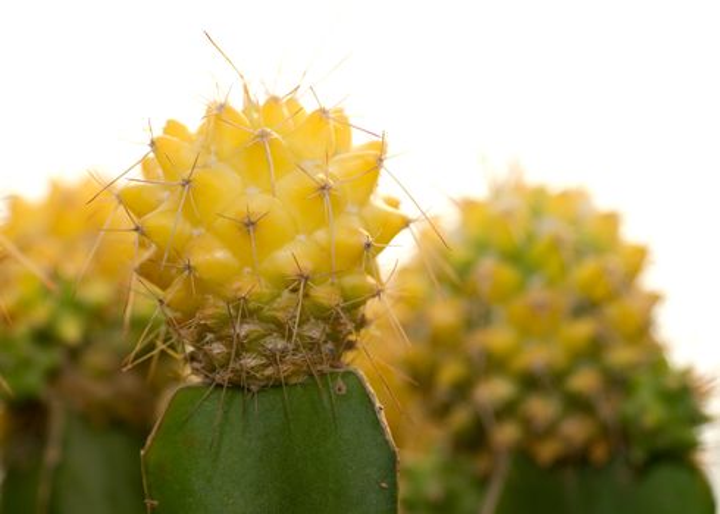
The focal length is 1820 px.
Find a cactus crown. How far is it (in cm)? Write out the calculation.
Position in the image: (542, 335)
Opposite edges: (428, 238), (686, 453)
Size in pixels = sqrt((686 - 428)^2 + (453 - 238)^2) = 336 px
Real size: about 5.0 cm
Distance from the camera = focal length * real size / size in pixels = 1820 * 5.0 / 336 = 27.1 cm
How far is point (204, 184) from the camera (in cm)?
20.9
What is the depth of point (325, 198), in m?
0.208
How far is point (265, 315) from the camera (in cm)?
20.9
